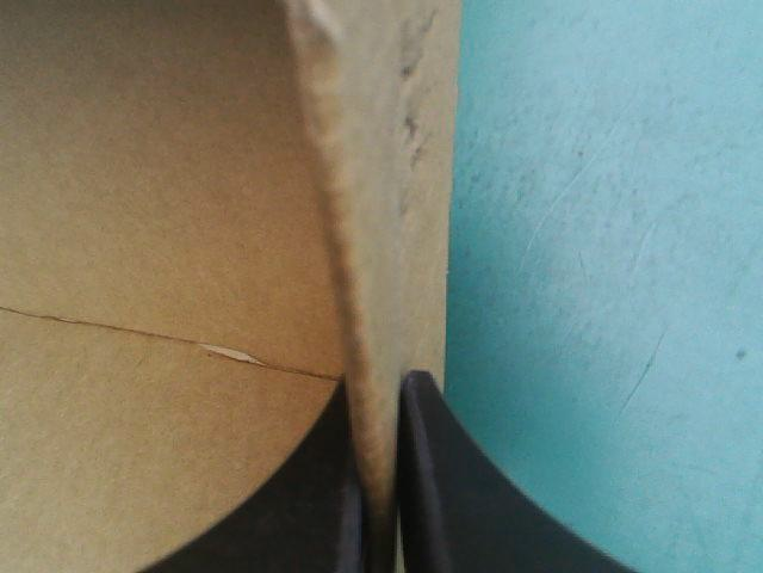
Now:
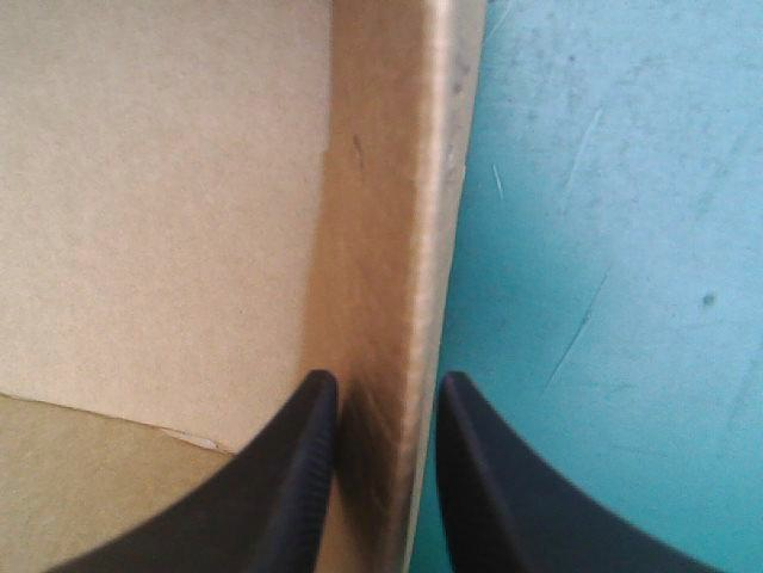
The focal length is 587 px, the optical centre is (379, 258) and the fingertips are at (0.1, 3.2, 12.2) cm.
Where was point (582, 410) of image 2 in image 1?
[648, 433]
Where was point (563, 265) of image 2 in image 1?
[632, 325]
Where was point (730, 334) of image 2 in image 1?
[759, 381]
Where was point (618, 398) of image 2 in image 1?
[676, 425]
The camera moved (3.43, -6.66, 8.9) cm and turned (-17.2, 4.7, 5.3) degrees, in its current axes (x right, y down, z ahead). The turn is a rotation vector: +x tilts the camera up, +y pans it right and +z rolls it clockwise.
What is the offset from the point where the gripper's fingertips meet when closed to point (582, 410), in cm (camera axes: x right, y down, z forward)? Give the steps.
In image 1: (648, 433)
Lens distortion: small
With the camera's turn undone = (648, 433) rotated by (17.2, -4.7, -5.3) degrees = (589, 228)
Parallax in y = 228 - 410 = -182 px
Pixels from centre = 228 - 258 = -30 px
Depth = (focal length * move down - pixels from centre * move ahead) / parallax = (587 * (-6.66) - (-30) * 8.9) / (-182) = (-3909.42 - (-267)) / (-182) = -3642.42 / (-182) = 20.0 cm
Right of the camera = (x - centre x) * depth / focal length = (582 - 379) * 20.0 / 587 = 6.9 cm
Down from the camera = (y - centre y) * depth / focal length = (410 - 258) * 20.0 / 587 = 5.2 cm
Offset = (right, down, depth) - fingertips = (6.9, 5.2, 20.0) - (0.1, 3.2, 12.2) = (6.8, 2.0, 7.8) cm
Between the fingers? no
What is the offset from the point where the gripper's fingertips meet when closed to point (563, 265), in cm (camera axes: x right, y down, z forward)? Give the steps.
In image 1: (632, 325)
Lens distortion: small
With the camera's turn undone = (632, 325) rotated by (17.2, -4.7, -5.3) degrees = (577, 127)
Parallax in y = 127 - 265 = -138 px
Pixels from centre = 127 - 258 = -131 px
Depth = (focal length * move down - pixels from centre * move ahead) / parallax = (587 * (-6.66) - (-131) * 8.9) / (-138) = (-3909.42 - (-1165.9)) / (-138) = -2743.52 / (-138) = 19.9 cm
Right of the camera = (x - centre x) * depth / focal length = (563 - 379) * 19.9 / 587 = 6.2 cm
Down from the camera = (y - centre y) * depth / focal length = (265 - 258) * 19.9 / 587 = 0.2 cm
Offset = (right, down, depth) - fingertips = (6.2, 0.2, 19.9) - (0.1, 3.2, 12.2) = (6.1, -3.0, 7.7) cm
Between the fingers? no
